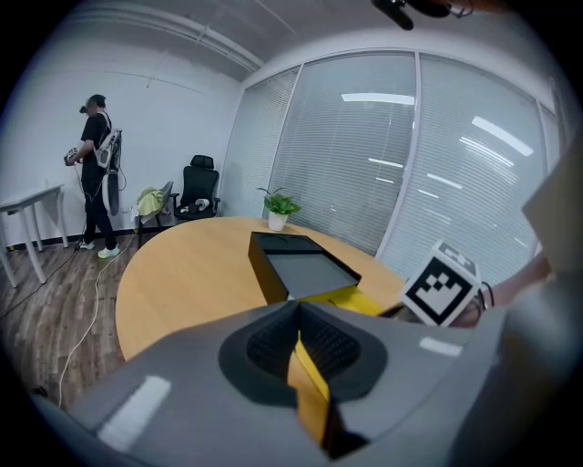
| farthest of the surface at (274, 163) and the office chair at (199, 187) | the office chair at (199, 187) |
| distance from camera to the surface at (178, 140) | 4.5 ft |
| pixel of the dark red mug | dark red mug not visible |
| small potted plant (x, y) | (279, 209) |
